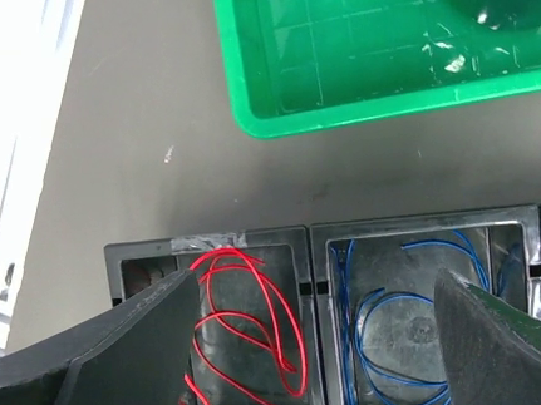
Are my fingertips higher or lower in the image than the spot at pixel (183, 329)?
higher
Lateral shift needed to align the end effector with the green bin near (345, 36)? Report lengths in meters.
right: 0.021
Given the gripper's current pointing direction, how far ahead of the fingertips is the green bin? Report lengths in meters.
0.221
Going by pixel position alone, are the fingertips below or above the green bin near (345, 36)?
below
